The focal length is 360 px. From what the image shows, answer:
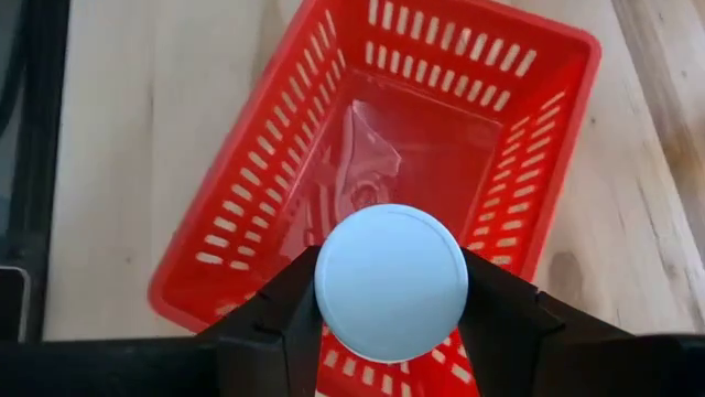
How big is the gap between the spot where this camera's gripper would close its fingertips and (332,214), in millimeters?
71

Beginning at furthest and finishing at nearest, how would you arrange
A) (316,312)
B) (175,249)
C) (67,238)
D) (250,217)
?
(67,238)
(250,217)
(175,249)
(316,312)

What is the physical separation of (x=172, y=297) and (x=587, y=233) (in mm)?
183

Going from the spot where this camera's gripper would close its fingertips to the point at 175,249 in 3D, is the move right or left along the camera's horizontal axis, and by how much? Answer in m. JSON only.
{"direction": "left", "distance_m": 0.073}

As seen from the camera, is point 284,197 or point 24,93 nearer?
point 284,197

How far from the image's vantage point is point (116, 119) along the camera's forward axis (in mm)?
193

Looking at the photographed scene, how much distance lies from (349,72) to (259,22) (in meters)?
0.065

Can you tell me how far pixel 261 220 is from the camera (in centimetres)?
16.4

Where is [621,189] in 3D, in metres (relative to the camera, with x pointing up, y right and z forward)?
(0.005, 0.132, 0.177)

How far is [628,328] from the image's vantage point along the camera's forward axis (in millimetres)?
161

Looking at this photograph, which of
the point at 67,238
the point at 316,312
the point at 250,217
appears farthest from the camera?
the point at 67,238

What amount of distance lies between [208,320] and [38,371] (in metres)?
0.087

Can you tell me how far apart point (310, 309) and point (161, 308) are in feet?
0.214

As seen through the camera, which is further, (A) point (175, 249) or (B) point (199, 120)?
(B) point (199, 120)

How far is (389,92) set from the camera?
189 millimetres

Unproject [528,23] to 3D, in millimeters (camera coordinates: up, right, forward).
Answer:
(67, 64, 135)

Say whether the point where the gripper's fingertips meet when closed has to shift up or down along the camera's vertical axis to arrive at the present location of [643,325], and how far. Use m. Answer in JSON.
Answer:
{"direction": "down", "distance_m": 0.039}

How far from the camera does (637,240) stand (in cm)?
17.1

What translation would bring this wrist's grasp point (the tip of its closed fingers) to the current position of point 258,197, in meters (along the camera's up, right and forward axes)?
(0.019, -0.055, 0.048)

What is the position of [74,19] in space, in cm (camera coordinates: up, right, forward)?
(10.7, -16.9, 20.9)

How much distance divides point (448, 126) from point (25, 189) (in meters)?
0.221

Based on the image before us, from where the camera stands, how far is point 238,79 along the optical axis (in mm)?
197

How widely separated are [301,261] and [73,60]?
0.208 meters

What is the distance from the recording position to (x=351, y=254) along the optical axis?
84 mm

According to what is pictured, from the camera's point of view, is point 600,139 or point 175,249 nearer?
point 175,249

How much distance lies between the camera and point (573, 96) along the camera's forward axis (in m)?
0.131

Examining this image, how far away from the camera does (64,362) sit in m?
0.035
